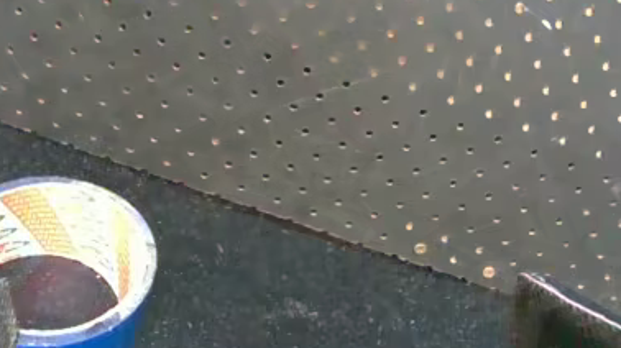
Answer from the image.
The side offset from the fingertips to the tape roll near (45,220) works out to 4 inches left.
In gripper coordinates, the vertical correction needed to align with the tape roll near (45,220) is 4 inches down.
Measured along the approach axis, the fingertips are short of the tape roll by 5 inches.
